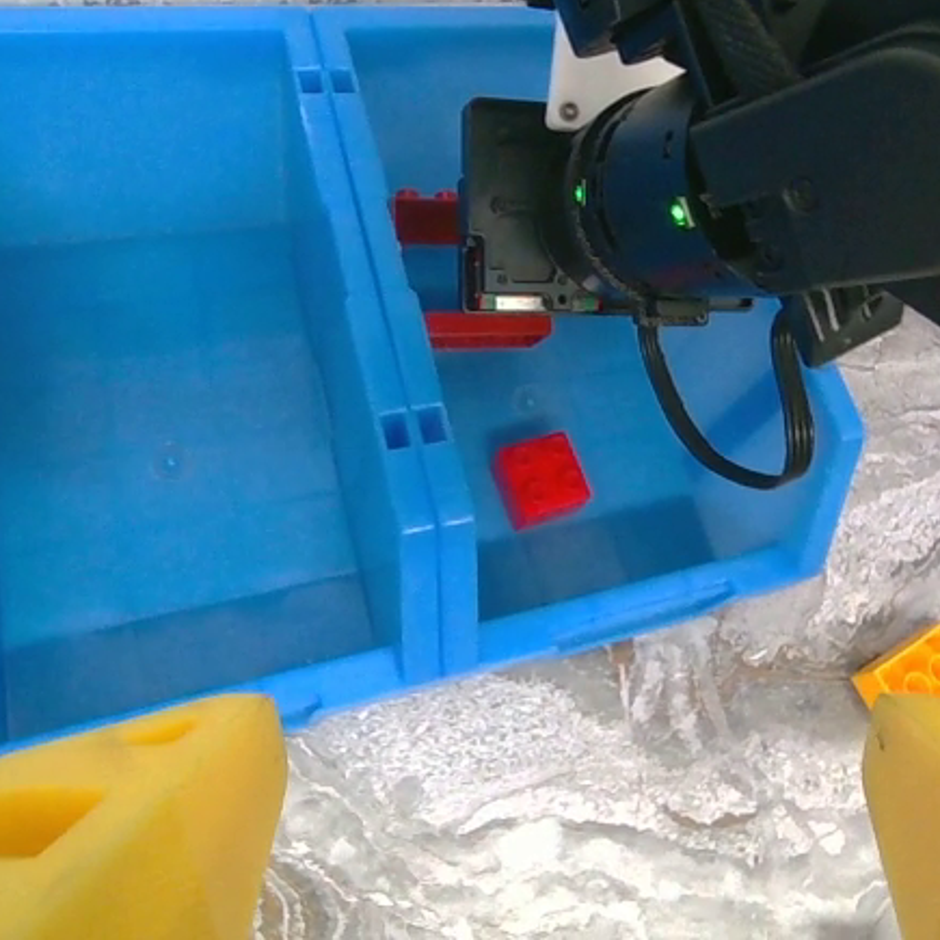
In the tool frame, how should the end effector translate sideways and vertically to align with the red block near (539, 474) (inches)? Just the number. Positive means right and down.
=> [-0.5, 3.9]
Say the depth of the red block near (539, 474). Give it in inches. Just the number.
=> 13.9
